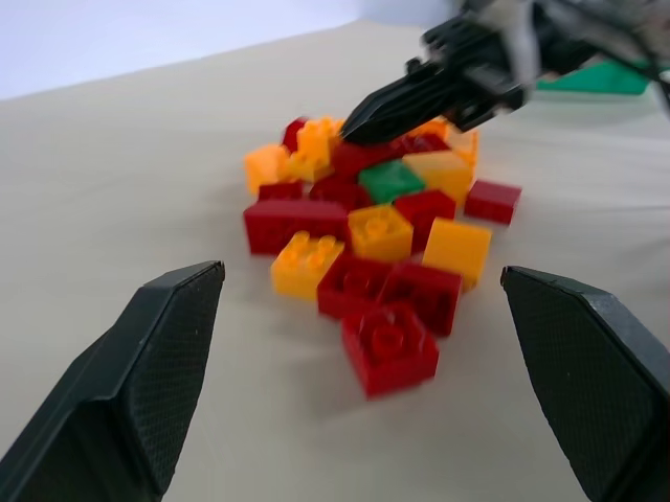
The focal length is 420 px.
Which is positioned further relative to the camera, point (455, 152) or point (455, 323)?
point (455, 152)

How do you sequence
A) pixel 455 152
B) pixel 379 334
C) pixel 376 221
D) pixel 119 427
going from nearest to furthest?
pixel 119 427
pixel 379 334
pixel 376 221
pixel 455 152

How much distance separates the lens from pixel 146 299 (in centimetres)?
7.2

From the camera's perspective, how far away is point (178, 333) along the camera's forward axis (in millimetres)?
74

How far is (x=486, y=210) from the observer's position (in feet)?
0.867

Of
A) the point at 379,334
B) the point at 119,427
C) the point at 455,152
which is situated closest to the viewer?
the point at 119,427

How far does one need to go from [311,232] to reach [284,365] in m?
0.077

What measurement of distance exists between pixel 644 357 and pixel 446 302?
0.122 metres

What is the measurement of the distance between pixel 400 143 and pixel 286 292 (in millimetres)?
134

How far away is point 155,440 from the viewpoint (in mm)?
66

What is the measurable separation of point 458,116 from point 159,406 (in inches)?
9.63

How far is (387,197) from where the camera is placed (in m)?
0.251

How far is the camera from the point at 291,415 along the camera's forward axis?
16.4cm

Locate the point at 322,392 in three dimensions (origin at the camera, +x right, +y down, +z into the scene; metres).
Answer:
(-0.005, 0.059, 0.173)

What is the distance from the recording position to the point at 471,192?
26.8 centimetres

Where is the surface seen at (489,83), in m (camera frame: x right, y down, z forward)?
(0.085, -0.094, 0.226)

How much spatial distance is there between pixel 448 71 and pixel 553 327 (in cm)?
19.6

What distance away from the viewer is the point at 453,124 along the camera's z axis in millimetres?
263

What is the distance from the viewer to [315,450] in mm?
152

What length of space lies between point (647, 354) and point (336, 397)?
0.125m

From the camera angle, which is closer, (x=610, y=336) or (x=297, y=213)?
(x=610, y=336)

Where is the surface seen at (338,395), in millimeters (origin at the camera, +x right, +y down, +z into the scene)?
(2, 59, 171)

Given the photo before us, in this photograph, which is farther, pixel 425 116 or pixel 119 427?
pixel 425 116
